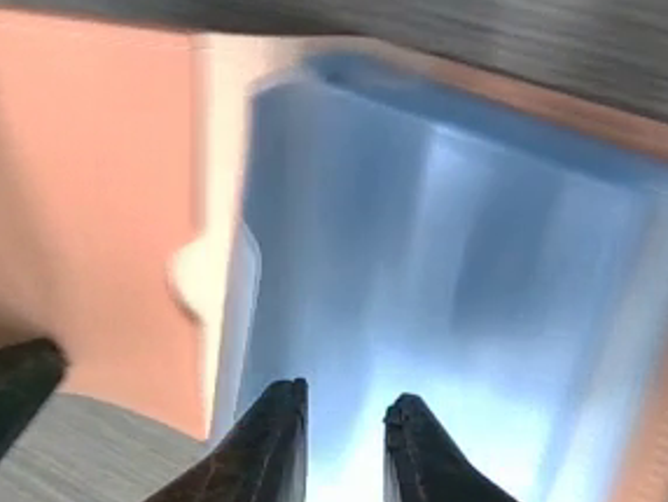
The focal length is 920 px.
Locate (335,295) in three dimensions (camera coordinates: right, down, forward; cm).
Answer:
(0.0, 0.8, 16.6)

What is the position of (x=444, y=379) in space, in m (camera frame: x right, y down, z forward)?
(0.020, 0.023, 0.165)

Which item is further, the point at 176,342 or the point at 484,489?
the point at 176,342

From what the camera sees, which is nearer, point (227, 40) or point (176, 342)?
point (227, 40)

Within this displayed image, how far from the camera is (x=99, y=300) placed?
19.9cm

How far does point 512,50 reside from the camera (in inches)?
5.81

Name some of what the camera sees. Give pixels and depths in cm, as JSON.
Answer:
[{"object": "tan leather", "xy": [50, 183], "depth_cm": 18.2}]

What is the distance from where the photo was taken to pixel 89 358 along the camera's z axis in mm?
212

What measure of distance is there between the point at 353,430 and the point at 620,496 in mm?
52

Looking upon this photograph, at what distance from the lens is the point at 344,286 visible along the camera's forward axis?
0.17 m

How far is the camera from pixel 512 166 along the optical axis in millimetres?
144

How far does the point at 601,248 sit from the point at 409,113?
0.123ft

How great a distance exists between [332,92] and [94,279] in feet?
0.24

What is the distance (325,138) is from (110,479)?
151 mm

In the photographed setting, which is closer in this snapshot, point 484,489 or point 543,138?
point 484,489

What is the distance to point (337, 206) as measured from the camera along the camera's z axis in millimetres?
159

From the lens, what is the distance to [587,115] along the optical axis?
144 mm

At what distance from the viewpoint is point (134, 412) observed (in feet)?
0.80
